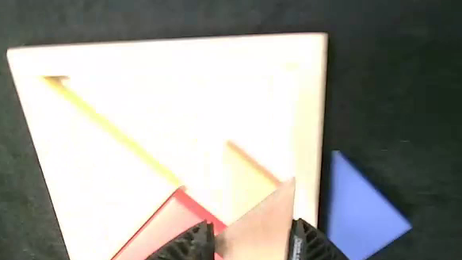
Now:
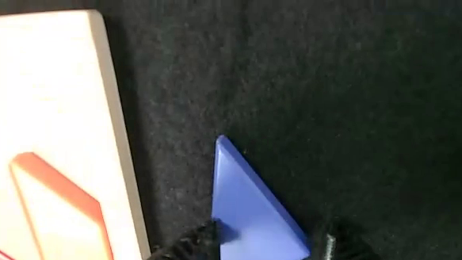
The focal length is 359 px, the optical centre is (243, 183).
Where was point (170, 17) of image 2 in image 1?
[375, 40]
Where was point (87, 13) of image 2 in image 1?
[322, 35]
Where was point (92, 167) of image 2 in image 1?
[288, 151]
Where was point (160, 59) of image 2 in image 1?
[358, 70]
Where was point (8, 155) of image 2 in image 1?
[222, 141]
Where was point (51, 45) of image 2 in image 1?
[285, 58]
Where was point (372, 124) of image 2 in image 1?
out of view
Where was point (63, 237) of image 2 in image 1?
[254, 206]
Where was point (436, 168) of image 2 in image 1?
out of view
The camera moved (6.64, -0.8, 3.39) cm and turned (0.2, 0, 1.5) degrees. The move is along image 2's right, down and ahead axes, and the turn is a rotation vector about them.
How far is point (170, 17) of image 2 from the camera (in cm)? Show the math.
Same point in image 1: (375, 40)
Lens distortion: small
Corrected for the turn = (375, 40) rotated by (-0.2, 0, -1.5) degrees = (371, 38)
Parallax in x = 371 - 170 = 201 px
Pixels from centre = 371 - 243 = 128 px
Depth = (focal length * move right - pixels from centre * move ahead) / parallax = (359 * 6.64 - 128 * 3.39) / 201 = (2383.76 - 433.92) / 201 = 1949.84 / 201 = 9.7 cm
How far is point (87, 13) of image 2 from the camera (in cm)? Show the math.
Same point in image 1: (322, 35)
Lens distortion: small
Corrected for the turn = (322, 35) rotated by (-0.2, 0, -1.5) degrees = (318, 34)
Parallax in x = 318 - 87 = 231 px
Pixels from centre = 318 - 243 = 75 px
Depth = (focal length * move right - pixels from centre * move ahead) / parallax = (359 * 6.64 - 75 * 3.39) / 231 = (2383.76 - 254.25) / 231 = 2129.51 / 231 = 9.2 cm
